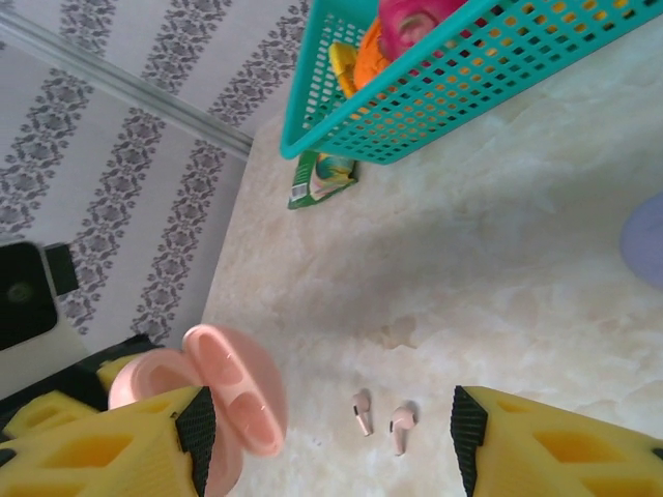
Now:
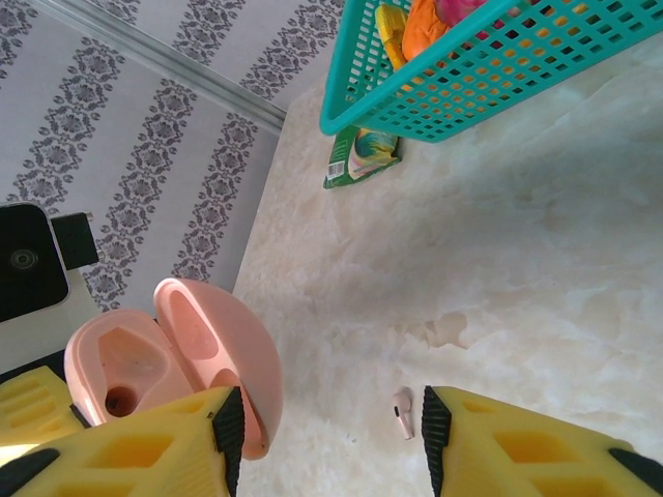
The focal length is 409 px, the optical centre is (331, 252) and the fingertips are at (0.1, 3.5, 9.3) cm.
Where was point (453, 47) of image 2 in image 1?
[391, 81]
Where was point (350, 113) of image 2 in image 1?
[306, 139]
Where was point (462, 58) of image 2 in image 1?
[400, 91]
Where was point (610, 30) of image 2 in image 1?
[519, 69]
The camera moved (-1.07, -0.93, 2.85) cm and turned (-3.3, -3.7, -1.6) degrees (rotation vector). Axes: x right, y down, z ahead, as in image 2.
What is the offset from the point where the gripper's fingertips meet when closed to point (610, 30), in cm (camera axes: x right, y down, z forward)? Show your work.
In image 1: (519, 69)
Lens distortion: small
Corrected for the turn = (519, 69) rotated by (3.3, 3.7, 1.6) degrees = (564, 39)
Parallax in x = 564 - 610 = -46 px
Pixels from centre = 564 - 331 = 233 px
Depth = (focal length * move right - pixels from centre * move ahead) / parallax = (409 * (-1.07) - 233 * 2.85) / (-46) = (-437.63 - 664.05) / (-46) = -1101.68 / (-46) = 23.9 cm
Right of the camera ~ 16.5 cm
Down from the camera ~ -13.2 cm
Offset = (right, down, depth) - fingertips = (16.5, -13.2, 23.9) - (0.1, 3.5, 9.3) = (16.4, -16.7, 14.6) cm
Is that point where the fingertips would close? no
